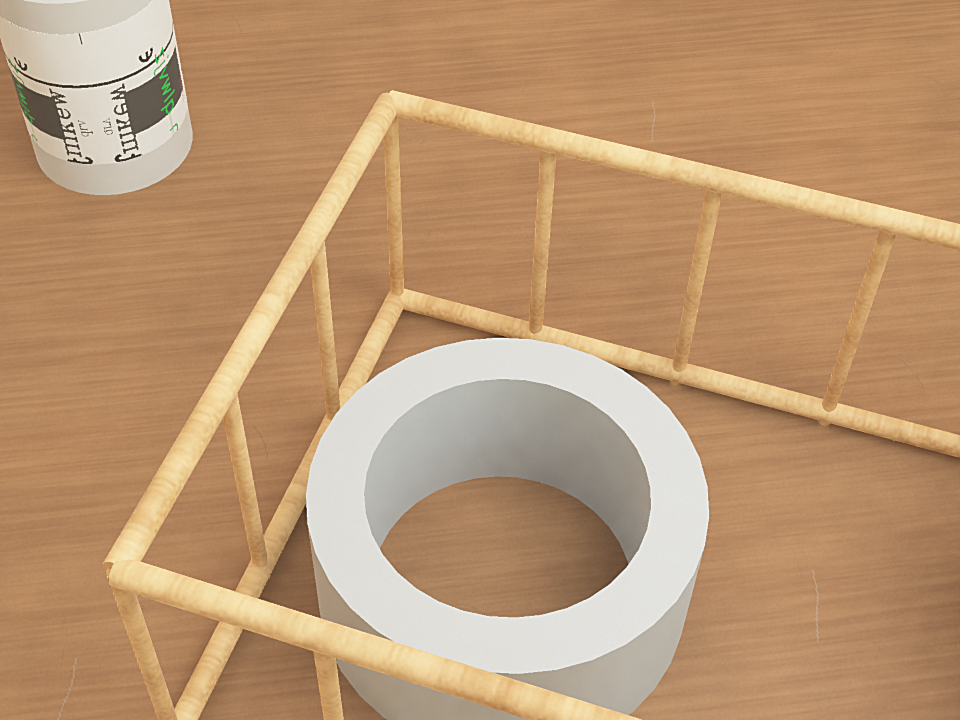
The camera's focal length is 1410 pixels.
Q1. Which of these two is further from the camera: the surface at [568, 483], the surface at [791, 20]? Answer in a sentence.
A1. The surface at [791, 20] is further away.

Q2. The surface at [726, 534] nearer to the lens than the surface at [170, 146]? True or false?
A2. true

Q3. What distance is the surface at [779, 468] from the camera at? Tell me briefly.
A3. About 0.439 m.

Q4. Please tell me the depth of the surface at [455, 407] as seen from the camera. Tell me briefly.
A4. About 0.404 m.

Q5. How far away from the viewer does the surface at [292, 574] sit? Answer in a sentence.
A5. I'd estimate 0.412 m.

